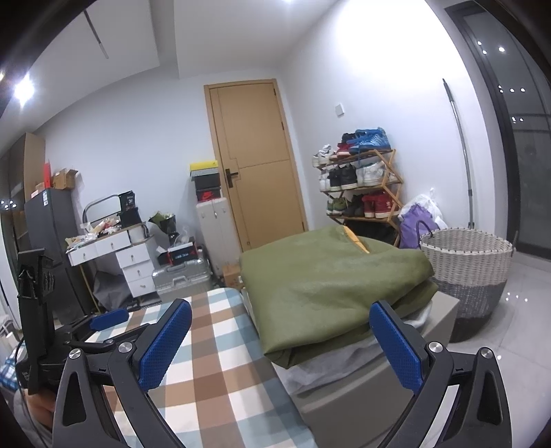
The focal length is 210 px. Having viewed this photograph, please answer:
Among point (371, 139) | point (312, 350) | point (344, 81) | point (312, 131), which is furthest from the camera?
point (312, 131)

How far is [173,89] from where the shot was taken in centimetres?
175.7

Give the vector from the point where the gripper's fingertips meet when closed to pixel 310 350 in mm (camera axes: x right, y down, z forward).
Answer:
(34, 103, 105)

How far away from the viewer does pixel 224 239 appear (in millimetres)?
1782

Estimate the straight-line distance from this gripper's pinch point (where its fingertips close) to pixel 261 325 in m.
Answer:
0.152

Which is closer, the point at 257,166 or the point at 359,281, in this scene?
the point at 359,281

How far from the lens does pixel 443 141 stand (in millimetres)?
873

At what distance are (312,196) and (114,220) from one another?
86.38 inches

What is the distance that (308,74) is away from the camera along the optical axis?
175.2 cm

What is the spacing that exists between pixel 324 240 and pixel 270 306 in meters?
0.225

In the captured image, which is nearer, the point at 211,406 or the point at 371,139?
the point at 211,406

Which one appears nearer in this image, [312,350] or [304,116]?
[312,350]

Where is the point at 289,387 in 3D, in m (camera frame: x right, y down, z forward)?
(0.009, 0.206, 0.241)

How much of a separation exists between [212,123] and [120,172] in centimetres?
115.9

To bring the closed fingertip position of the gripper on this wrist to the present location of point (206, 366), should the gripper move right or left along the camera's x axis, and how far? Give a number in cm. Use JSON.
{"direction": "left", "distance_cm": 16.2}

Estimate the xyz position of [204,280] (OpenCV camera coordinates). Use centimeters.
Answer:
(-61.8, 33.1, 157.3)

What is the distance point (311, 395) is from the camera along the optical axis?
239mm

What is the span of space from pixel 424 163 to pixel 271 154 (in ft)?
5.594

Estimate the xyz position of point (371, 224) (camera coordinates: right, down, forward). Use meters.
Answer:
(0.637, -0.098, 1.424)

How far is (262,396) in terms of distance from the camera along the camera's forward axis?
283 millimetres

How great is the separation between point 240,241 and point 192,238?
1.801ft

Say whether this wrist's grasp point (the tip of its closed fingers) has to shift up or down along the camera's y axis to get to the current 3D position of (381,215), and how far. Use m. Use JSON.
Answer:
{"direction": "up", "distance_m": 0.176}

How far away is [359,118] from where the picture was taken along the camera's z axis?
4.657 ft

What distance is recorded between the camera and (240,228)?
2315 mm

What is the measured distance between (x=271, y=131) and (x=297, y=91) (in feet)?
1.937

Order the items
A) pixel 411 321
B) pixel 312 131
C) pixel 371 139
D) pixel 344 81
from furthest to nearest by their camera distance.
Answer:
1. pixel 312 131
2. pixel 344 81
3. pixel 371 139
4. pixel 411 321

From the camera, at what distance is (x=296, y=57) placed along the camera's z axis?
1794 mm
